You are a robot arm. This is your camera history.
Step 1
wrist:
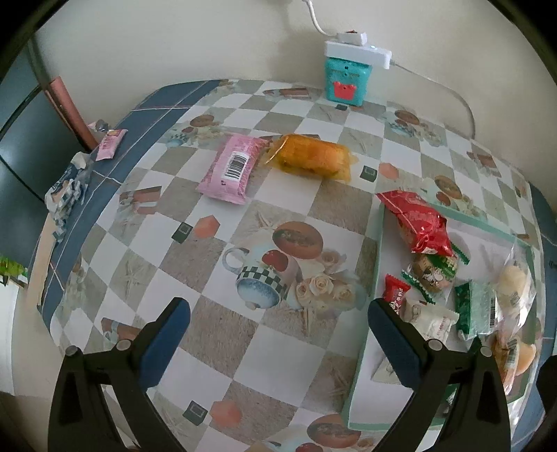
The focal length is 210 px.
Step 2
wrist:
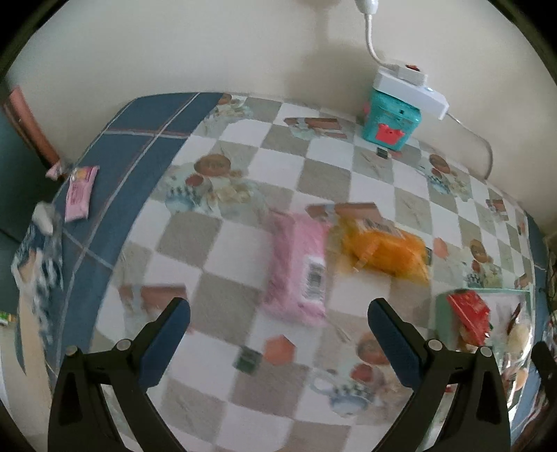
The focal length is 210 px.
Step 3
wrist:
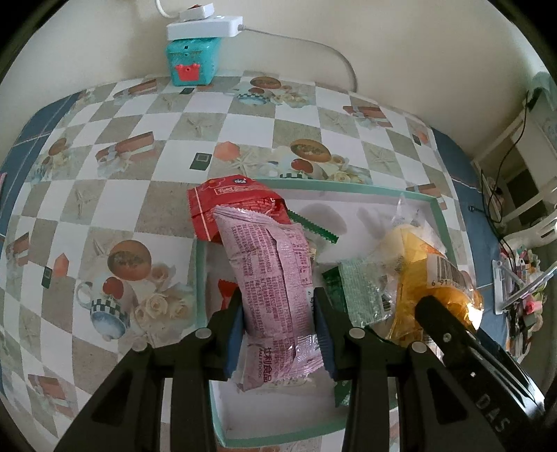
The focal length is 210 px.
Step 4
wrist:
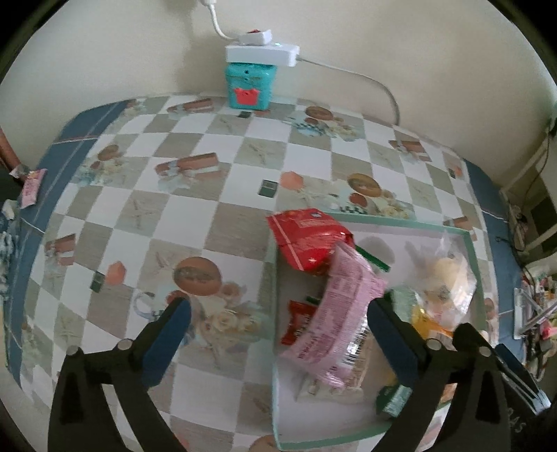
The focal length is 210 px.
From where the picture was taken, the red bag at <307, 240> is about 6 in away.
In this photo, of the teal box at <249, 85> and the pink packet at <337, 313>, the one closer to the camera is the pink packet.
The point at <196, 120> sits 12 in from the camera.
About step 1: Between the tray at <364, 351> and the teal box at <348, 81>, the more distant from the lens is the teal box.
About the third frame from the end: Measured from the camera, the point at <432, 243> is 9 in away.
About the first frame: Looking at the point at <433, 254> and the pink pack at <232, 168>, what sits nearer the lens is the point at <433, 254>.
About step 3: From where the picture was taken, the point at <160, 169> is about 8 in away.
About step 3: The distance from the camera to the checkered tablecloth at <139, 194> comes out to 8 in.
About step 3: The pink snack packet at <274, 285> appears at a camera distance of 4 in.
